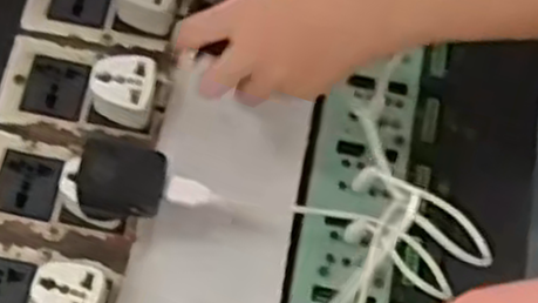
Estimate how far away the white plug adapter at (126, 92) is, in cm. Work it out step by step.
Opposite edges: (130, 54), (130, 129)
Actual size ≈ 4.7 cm
Size in pixels = 129 − 54 = 75 px
Focal length ≈ 890 px
Distance from the camera = focal length × actual size ÷ size in pixels = 890 × 4.7 ÷ 75 = 55.8 cm
